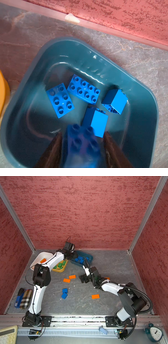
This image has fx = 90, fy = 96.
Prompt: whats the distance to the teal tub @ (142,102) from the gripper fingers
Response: 17.9 centimetres

